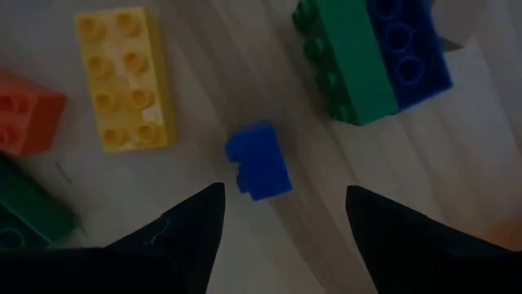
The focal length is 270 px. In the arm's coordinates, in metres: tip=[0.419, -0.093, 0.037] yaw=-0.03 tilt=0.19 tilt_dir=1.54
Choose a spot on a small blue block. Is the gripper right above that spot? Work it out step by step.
Small blue block: at (259, 159)
Spot straight below the gripper: (286, 183)
Gap right in the image: about -0.012 m
Gap up in the image: about 0.011 m
Image right, in the arm's axes = (cos(yaw), sin(yaw)) = (cos(-0.03), sin(-0.03)) = (1.000, -0.030)
Image up, in the arm's axes = (-sin(yaw), cos(yaw)) = (0.030, 1.000)
Move = gap right * image right + gap up * image up = -0.012 * (1.000, -0.030) + 0.011 * (0.030, 1.000) = (-0.012, 0.011) m
Goal = tip + move = (0.419, -0.093) + (-0.012, 0.011) = (0.407, -0.082) m
Distance to move = sqrt((-0.012)^2 + 0.011^2) = 0.016 m
Lined up (within 0.02 m)? 0.016 < 0.02, so yes
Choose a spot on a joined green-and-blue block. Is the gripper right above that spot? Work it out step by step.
Joined green-and-blue block: at (371, 53)
Spot straight below the gripper: (286, 183)
Gap right in the image: about 0.036 m
Gap up in the image: about 0.058 m
Image right, in the arm's axes = (cos(yaw), sin(yaw)) = (cos(-0.03), sin(-0.03)) = (1.000, -0.030)
Image up, in the arm's axes = (-sin(yaw), cos(yaw)) = (0.030, 1.000)
Move = gap right * image right + gap up * image up = 0.036 * (1.000, -0.030) + 0.058 * (0.030, 1.000) = (0.038, 0.057) m
Goal = tip + move = (0.419, -0.093) + (0.038, 0.057) = (0.457, -0.036) m
Distance to move = sqrt(0.038^2 + 0.057^2) = 0.069 m
Lined up (within 0.02 m)? 0.069 >= 0.02, so no
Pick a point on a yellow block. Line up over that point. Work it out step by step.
Yellow block: at (126, 77)
Spot straight below the gripper: (286, 183)
Gap right in the image: about -0.074 m
Gap up in the image: about 0.048 m
Image right, in the arm's axes = (cos(yaw), sin(yaw)) = (cos(-0.03), sin(-0.03)) = (1.000, -0.030)
Image up, in the arm's axes = (-sin(yaw), cos(yaw)) = (0.030, 1.000)
Move = gap right * image right + gap up * image up = -0.074 * (1.000, -0.030) + 0.048 * (0.030, 1.000) = (-0.073, 0.050) m
Goal = tip + move = (0.419, -0.093) + (-0.073, 0.050) = (0.346, -0.043) m
Distance to move = sqrt((-0.073)^2 + 0.050^2) = 0.088 m
Lined up before the move (within 0.02 m)? 0.088 >= 0.02, so no
